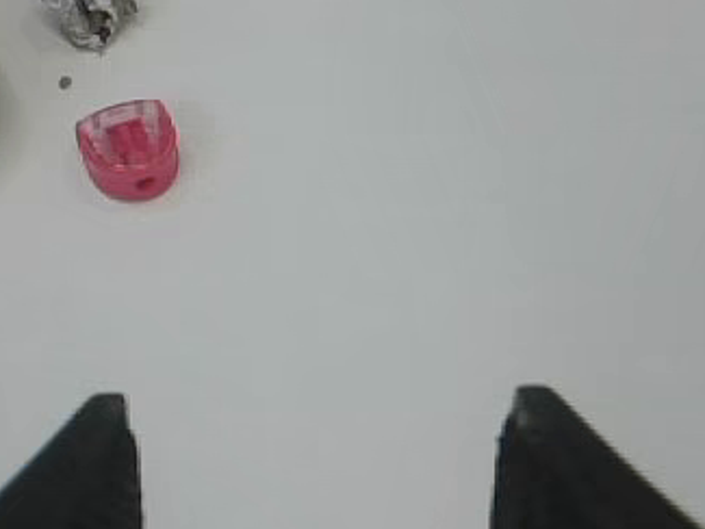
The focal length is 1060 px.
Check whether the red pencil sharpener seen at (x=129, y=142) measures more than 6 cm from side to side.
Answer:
no
